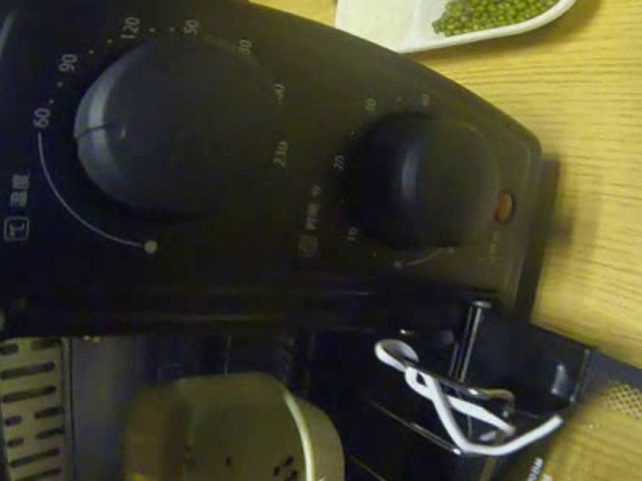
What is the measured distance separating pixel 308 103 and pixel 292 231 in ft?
0.102

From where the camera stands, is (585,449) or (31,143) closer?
(31,143)

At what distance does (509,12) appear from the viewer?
0.181 meters

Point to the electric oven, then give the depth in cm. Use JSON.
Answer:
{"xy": [183, 170], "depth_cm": 8.2}

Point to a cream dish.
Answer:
(233,475)

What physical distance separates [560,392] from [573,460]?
52 mm

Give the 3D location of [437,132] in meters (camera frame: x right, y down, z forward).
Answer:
(0.026, -0.029, 0.114)

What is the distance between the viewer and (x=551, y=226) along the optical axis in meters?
0.175

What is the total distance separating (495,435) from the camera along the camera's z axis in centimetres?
11.5

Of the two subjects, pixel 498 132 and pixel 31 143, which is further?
pixel 498 132

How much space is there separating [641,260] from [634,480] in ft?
0.271

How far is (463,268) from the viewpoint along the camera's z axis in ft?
0.467

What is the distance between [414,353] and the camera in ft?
0.461

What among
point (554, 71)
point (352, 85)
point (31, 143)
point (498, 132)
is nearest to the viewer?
point (31, 143)

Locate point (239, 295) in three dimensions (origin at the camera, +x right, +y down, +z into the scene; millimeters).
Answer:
(-16, 12, 103)

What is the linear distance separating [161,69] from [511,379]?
0.402 ft

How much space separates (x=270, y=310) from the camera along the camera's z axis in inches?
4.26

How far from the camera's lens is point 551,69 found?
0.178 metres

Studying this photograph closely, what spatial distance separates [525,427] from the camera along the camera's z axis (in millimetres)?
112
